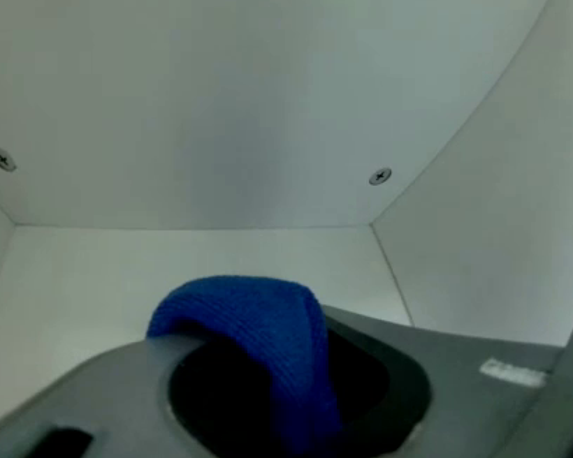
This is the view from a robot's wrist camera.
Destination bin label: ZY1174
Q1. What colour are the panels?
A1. White

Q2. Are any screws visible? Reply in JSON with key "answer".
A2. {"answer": "yes"}

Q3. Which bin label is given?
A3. The destination bin label is ZY1174.

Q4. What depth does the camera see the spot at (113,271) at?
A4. 98 millimeters.

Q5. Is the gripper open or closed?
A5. Closed on something

